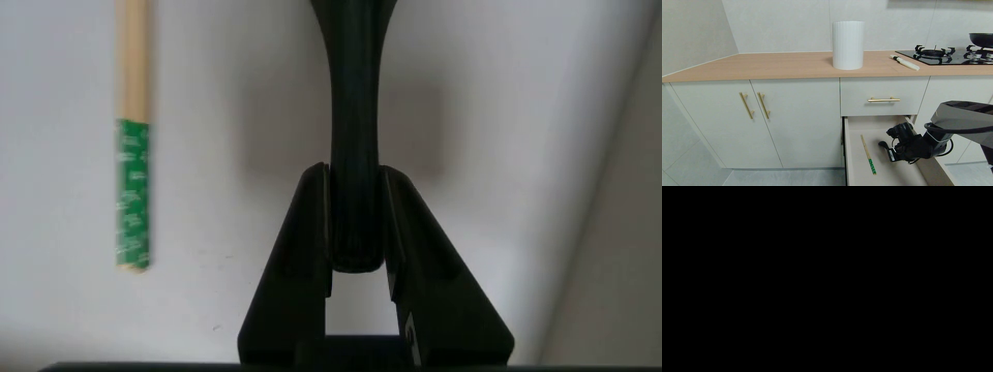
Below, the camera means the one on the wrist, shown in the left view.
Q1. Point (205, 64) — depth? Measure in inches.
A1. around 6.4 in

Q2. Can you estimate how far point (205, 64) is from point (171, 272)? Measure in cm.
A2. around 11.2 cm

